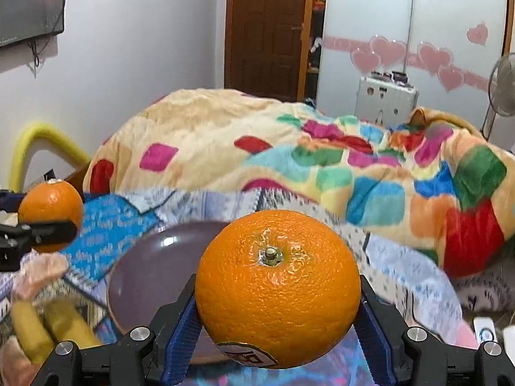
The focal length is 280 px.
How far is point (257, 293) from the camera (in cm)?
7.9
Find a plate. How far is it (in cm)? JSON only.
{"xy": [151, 274], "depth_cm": 27.8}
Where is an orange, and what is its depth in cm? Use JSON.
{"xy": [277, 282], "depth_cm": 8.0}
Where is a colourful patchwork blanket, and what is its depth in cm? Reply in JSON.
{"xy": [425, 185], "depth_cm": 59.5}
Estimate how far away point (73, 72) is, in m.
1.007
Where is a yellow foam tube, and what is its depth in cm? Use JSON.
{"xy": [53, 134], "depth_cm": 97.2}
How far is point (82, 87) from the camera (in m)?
1.101
